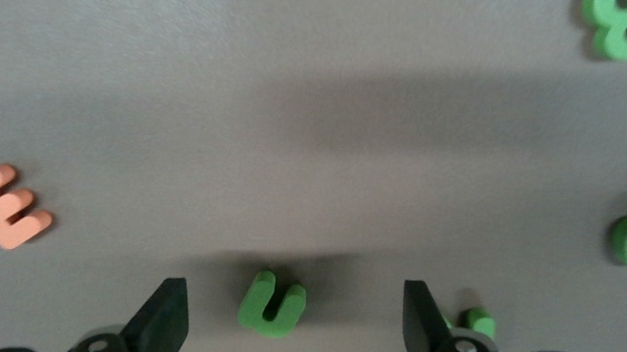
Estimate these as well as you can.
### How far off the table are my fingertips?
20 mm

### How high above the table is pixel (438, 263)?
0 mm

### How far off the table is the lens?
167 mm

